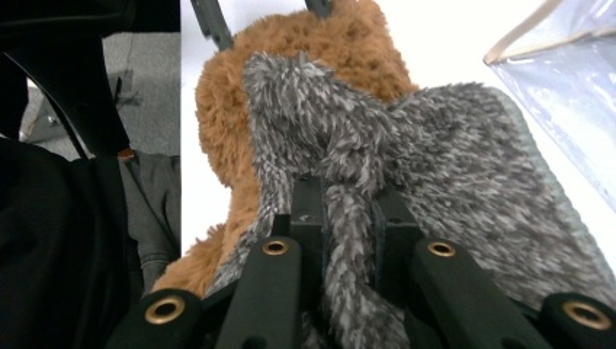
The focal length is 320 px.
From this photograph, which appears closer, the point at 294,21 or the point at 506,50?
the point at 294,21

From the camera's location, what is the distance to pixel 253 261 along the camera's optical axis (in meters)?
0.07

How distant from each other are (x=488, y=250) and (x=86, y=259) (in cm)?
32.3

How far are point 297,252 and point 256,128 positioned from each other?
0.07 meters

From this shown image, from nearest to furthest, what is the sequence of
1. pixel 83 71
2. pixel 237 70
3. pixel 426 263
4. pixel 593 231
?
1. pixel 426 263
2. pixel 237 70
3. pixel 593 231
4. pixel 83 71

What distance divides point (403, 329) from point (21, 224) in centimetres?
32.4

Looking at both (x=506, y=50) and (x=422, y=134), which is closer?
(x=422, y=134)

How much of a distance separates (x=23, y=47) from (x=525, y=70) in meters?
0.52

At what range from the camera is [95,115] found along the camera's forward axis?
0.45 metres

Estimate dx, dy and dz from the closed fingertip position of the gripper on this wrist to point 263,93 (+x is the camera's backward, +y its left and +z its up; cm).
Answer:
(-1.1, 2.6, 3.8)

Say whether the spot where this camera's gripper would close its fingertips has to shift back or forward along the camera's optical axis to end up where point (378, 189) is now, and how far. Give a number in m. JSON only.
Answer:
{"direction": "back", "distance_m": 0.018}

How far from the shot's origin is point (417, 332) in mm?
68

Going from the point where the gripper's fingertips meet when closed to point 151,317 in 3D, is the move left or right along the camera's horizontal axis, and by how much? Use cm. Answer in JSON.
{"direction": "left", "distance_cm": 3.6}

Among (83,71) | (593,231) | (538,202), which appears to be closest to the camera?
(538,202)

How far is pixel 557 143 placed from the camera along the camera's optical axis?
25.7cm

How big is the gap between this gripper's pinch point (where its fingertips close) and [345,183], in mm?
18

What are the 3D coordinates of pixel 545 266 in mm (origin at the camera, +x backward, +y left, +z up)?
(-89, -68, -26)

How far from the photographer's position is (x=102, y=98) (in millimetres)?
436

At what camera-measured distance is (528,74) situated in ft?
0.99

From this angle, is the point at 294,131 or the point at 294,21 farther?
the point at 294,21

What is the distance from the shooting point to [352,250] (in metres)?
0.08

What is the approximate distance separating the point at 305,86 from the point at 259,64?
35mm

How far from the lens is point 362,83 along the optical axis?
0.16 meters

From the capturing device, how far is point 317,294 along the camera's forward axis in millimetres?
80

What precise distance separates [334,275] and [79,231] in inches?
12.04

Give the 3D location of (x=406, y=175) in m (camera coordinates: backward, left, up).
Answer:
(-0.117, -0.036, 0.000)

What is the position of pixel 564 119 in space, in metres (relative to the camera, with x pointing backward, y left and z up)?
(-0.270, -0.221, 0.047)
